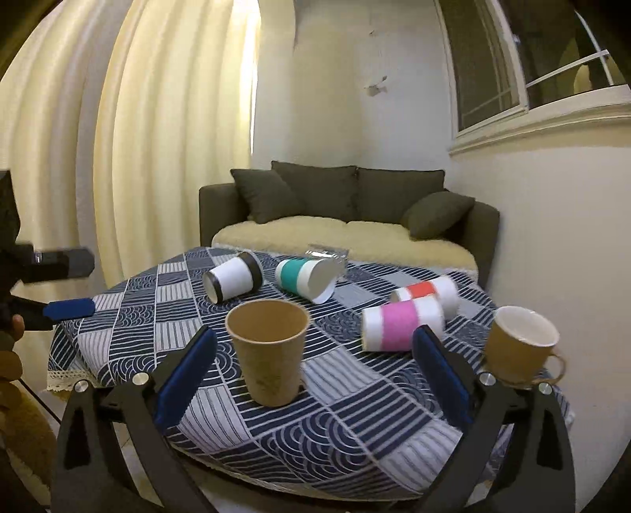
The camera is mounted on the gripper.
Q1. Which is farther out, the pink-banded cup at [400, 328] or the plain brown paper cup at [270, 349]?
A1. the pink-banded cup

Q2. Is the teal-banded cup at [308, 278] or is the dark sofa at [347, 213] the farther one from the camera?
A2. the dark sofa

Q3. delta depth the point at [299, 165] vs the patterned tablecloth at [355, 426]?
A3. 125.5 cm

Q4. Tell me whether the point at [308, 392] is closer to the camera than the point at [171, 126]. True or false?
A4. true

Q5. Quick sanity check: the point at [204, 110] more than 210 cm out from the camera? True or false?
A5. false

